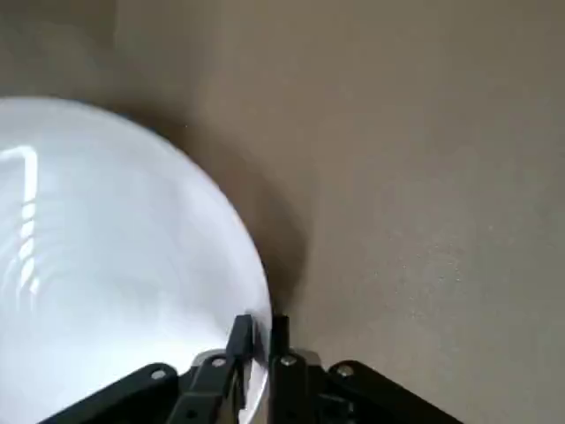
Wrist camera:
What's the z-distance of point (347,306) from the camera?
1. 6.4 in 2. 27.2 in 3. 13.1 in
1
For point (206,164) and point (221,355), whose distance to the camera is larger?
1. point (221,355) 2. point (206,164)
2
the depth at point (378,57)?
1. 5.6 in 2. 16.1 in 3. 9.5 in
1
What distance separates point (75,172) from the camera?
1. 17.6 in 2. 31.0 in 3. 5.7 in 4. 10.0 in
3
